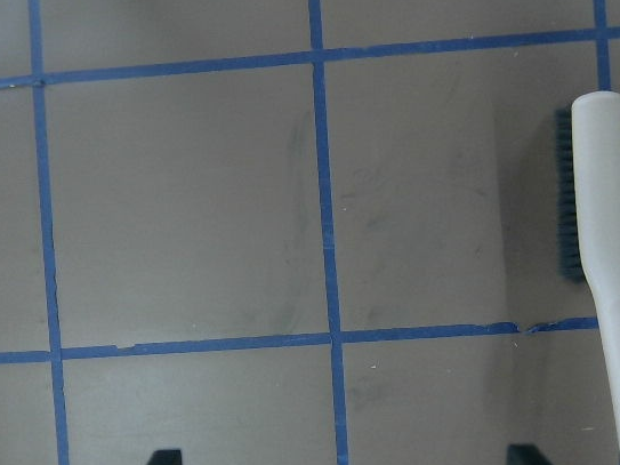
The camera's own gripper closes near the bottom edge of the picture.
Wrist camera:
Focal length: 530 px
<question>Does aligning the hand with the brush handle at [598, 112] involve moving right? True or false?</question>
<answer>true</answer>
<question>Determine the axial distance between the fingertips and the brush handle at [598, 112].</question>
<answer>0.242 meters</answer>
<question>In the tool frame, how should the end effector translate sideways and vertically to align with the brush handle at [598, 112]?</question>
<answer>0.206 meters to the right and 0.151 meters up</answer>
